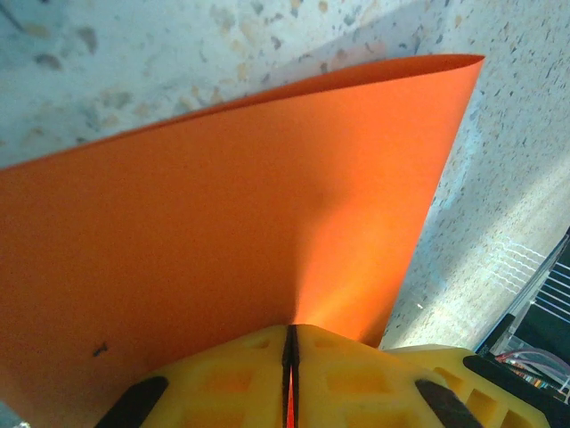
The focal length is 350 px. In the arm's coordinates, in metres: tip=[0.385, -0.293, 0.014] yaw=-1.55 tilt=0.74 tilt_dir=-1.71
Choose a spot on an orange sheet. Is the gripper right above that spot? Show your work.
Orange sheet: pixel (166, 240)
Going straight down, the gripper lands at: (285, 337)
Gap right in the image ≈ -0.025 m
Gap up in the image ≈ 0.048 m
Image right, in the arm's axes = (cos(yaw), sin(yaw)) = (cos(-1.55), sin(-1.55)) = (0.021, -1.000)
Image up, in the arm's axes = (-sin(yaw), cos(yaw)) = (1.000, 0.021)
Move = gap right · image right + gap up · image up = -0.025 · (0.021, -1.000) + 0.048 · (1.000, 0.021) = (0.047, 0.026) m
Goal = tip + move = (0.385, -0.293) + (0.047, 0.026) = (0.432, -0.267) m
Distance to move = √(0.047² + 0.026²) = 0.054 m
Lined up (within 0.02 m)? 0.054 ≥ 0.02, so no
